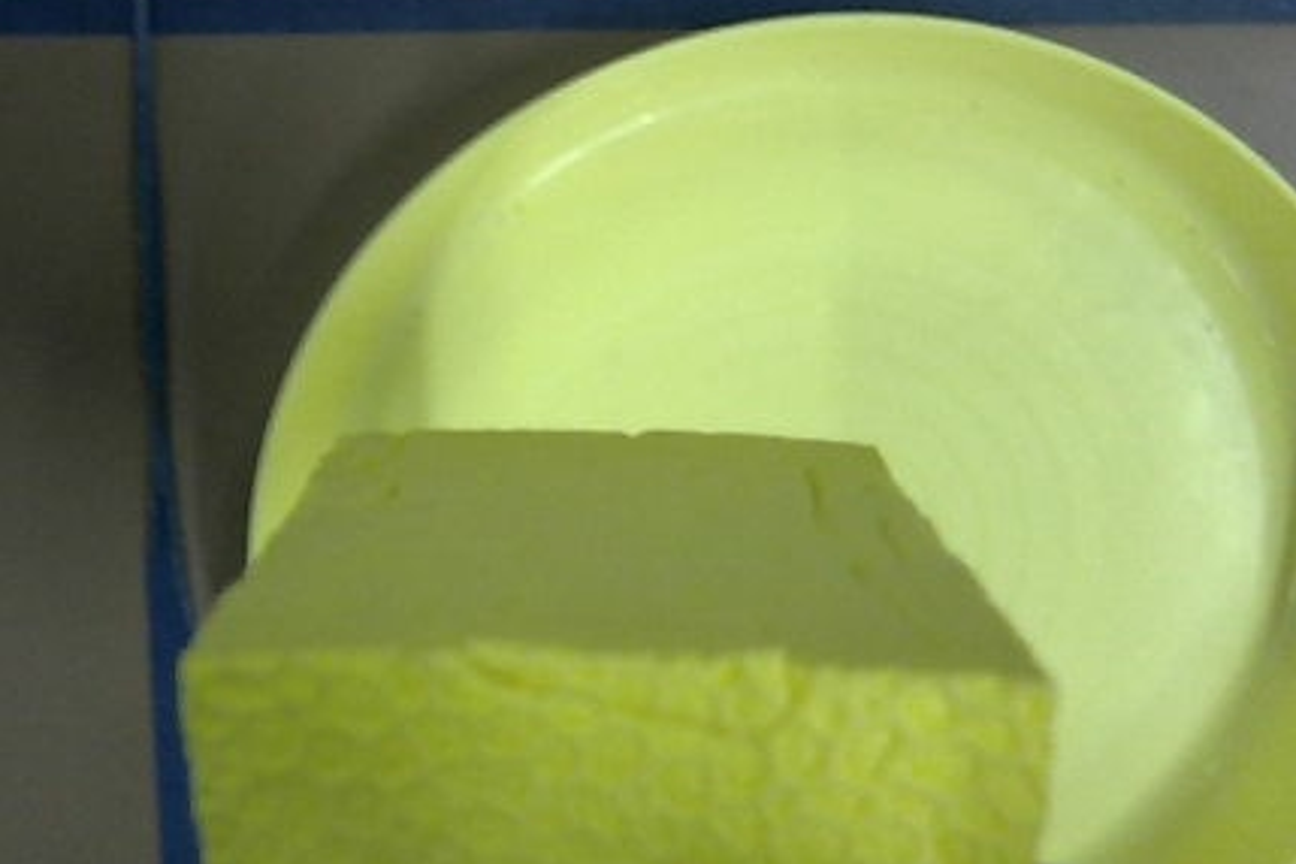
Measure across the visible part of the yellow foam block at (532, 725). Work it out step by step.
True size ~ 6.2 cm
Edges: (188, 725), (1049, 725)
Apparent size = 1049 - 188 = 861 px
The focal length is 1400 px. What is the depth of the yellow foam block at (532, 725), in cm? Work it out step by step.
Depth = focal length * true size / apparent size = 1400 * 6.2 / 861 = 10.1 cm
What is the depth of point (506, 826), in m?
0.102
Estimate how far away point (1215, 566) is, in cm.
25.6
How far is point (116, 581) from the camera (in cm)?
27.0
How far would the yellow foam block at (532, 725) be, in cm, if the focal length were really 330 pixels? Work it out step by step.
Depth = focal length * true size / apparent size = 330 * 6.2 / 861 = 2.4 cm
